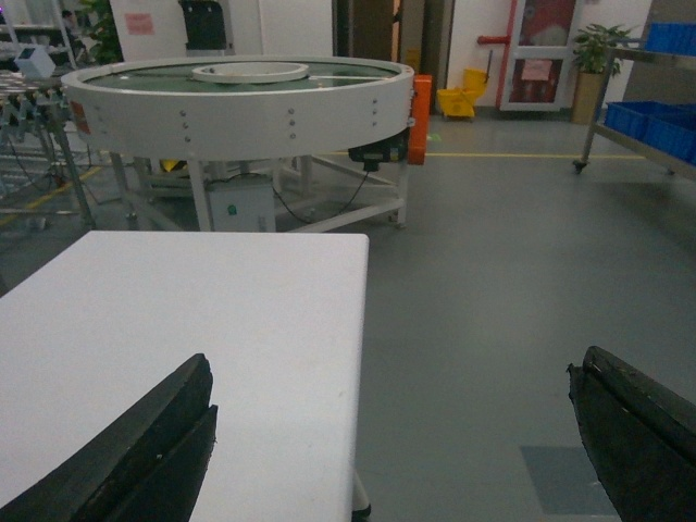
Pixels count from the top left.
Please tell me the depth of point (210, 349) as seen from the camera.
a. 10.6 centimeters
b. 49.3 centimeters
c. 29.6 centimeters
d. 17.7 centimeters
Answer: b.
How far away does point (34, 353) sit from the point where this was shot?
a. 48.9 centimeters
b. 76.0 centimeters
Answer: a.
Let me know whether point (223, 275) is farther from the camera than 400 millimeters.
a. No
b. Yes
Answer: b.
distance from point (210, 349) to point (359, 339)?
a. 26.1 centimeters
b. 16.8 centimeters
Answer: b.
